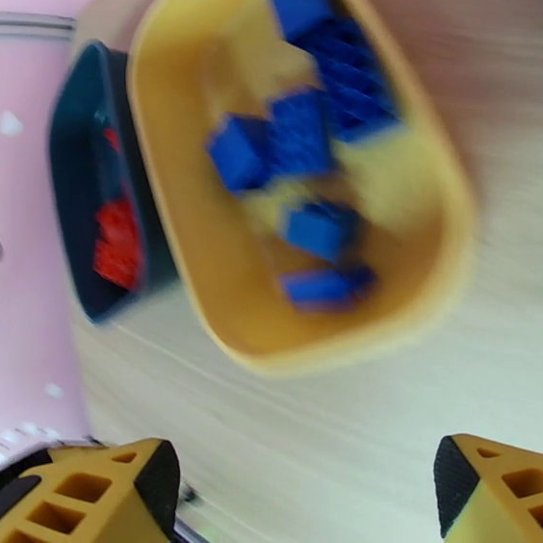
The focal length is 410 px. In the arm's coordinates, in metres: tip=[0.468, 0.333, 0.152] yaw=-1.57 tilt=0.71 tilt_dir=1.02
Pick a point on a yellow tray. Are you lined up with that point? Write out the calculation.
Yellow tray: pixel (335, 354)
Going straight down, the gripper lands at: (461, 325)
Error right in the picture ≈ -0.038 m
Error up in the picture ≈ -0.002 m
Picture right, in the arm's axes = (cos(yaw), sin(yaw)) = (cos(-1.57), sin(-1.57)) = (0.001, -1.000)
Picture up, in the arm's axes = (-sin(yaw), cos(yaw)) = (1.000, 0.001)
Move = error right · picture right + error up · picture up = -0.038 · (0.001, -1.000) + (-0.002) · (1.000, 0.001) = (-0.002, 0.038) m
New position = tip + move = (0.468, 0.333) + (-0.002, 0.038) = (0.466, 0.371) m
Distance to move = √((-0.002)² + 0.038²) = 0.038 m
Lined up (within 0.02 m)? 0.038 ≥ 0.02, so no
